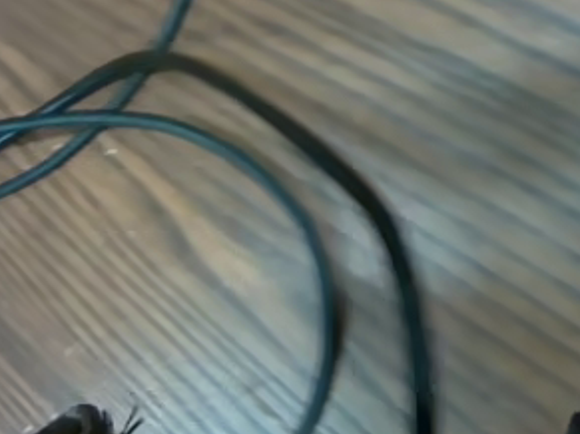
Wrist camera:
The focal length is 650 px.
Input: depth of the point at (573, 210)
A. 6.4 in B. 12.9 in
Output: A
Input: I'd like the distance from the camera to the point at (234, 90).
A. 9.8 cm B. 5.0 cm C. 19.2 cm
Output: C
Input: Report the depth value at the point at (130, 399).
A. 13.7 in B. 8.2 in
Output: B
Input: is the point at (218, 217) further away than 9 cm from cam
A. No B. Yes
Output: B
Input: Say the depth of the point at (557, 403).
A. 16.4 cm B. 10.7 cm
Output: A
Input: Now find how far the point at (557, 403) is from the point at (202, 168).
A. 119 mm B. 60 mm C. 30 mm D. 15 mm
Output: A
